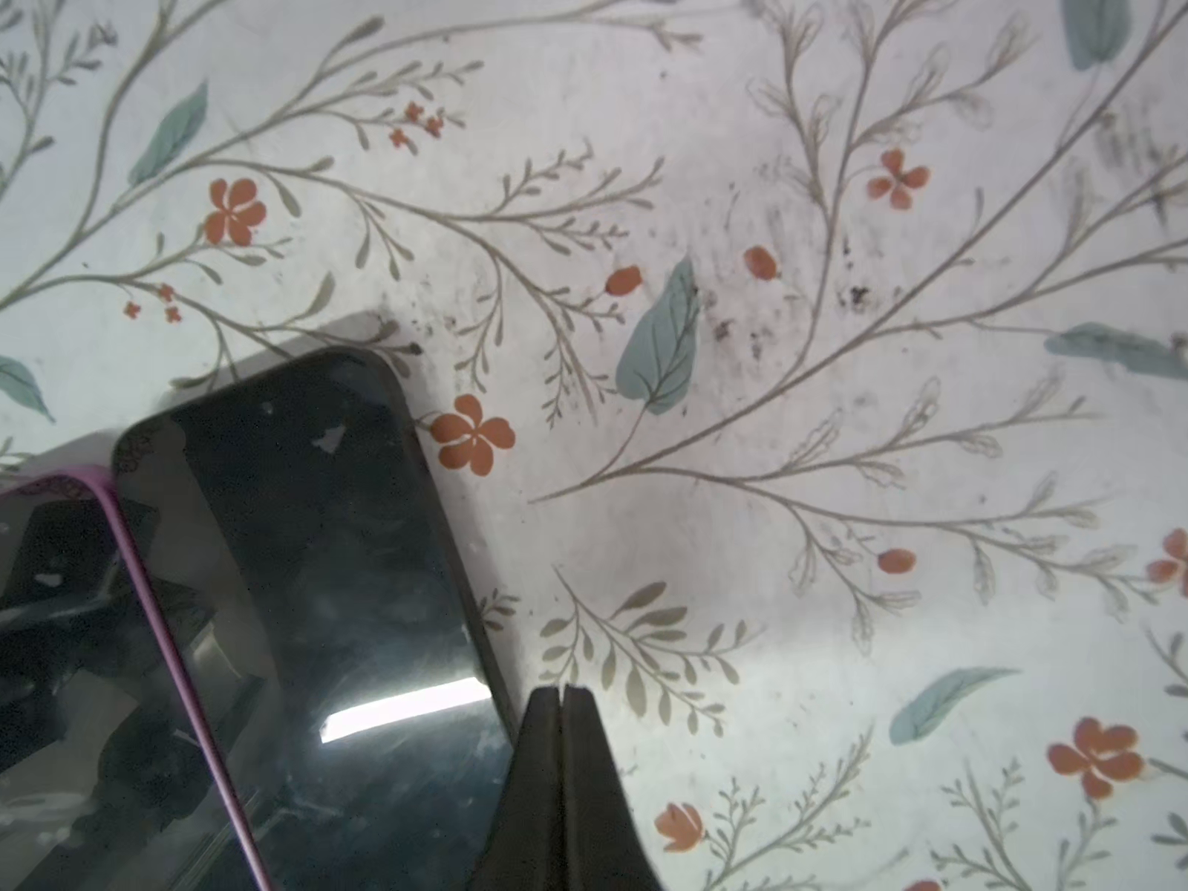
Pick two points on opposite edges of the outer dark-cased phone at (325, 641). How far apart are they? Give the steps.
Actual size ≈ 7.0 cm
Opposite edges: (196, 689), (468, 589)
Apparent size = √((468 − 196)² + (689 − 589)²) = 290 px
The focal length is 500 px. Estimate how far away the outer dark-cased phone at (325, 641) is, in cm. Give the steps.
Distance from the camera = focal length × actual size ÷ apparent size = 500 × 7.0 ÷ 290 = 12.1 cm
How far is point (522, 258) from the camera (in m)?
0.115
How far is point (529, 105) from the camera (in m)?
0.113
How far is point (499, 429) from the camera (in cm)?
11.9
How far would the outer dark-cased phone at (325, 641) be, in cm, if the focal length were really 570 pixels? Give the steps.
Distance from the camera = focal length × actual size ÷ apparent size = 570 × 7.0 ÷ 290 = 13.8 cm
